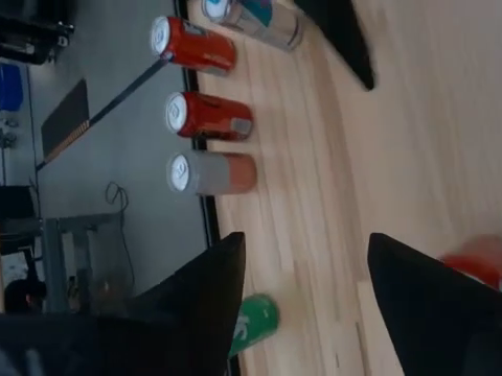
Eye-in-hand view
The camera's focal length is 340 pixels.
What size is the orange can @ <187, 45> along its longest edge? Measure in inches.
My estimate is 5.2 in.
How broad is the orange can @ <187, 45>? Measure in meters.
0.062 m
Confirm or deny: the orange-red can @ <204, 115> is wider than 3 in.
no
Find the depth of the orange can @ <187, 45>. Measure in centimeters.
I'd say 48.4 cm.
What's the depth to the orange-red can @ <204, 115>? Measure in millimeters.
460 mm or so.
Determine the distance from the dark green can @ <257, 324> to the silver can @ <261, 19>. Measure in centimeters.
Best guess: 39.6 cm.
